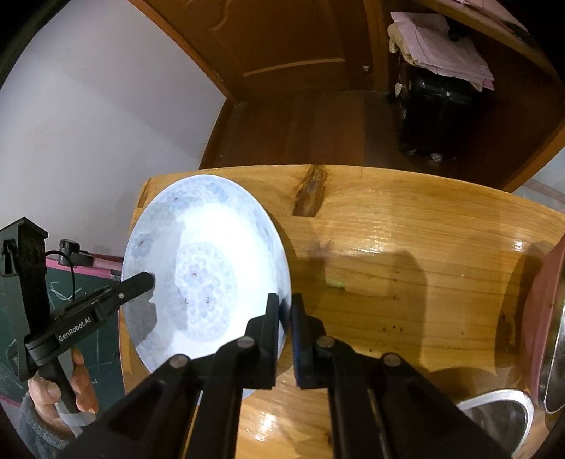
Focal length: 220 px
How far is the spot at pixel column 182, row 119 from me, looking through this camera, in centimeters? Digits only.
84
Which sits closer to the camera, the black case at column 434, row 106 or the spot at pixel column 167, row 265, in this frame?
spot at pixel column 167, row 265
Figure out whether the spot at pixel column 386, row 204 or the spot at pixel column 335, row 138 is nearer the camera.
spot at pixel column 386, row 204
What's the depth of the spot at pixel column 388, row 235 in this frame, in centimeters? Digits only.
13
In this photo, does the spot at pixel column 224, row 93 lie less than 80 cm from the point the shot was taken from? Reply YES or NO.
NO.
